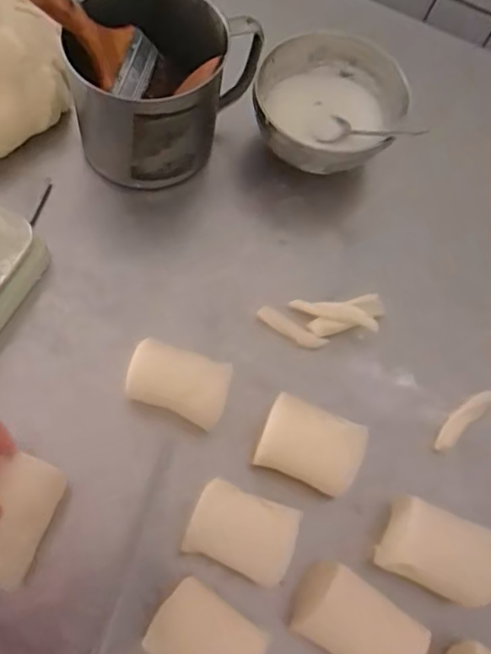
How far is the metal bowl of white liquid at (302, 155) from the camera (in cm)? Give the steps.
Edge pixels: (253, 102), (410, 102)
True span ~ 13.6 cm
Span in pixels = 410 - 253 = 157 px
Focal length ~ 580 px
Depth = focal length * true span / span in pixels = 580 * 13.6 / 157 = 50.2 cm
